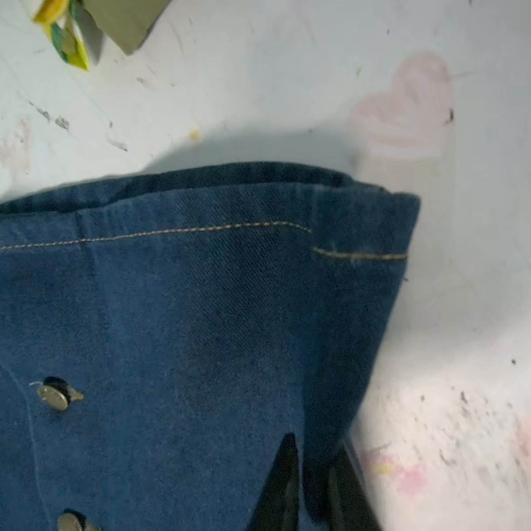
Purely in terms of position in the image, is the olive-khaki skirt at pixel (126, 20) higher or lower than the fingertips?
higher
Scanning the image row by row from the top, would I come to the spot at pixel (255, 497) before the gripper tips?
no
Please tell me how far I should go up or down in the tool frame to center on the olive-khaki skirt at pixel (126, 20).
0.119 metres up
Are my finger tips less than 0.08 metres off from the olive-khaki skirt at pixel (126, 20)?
no
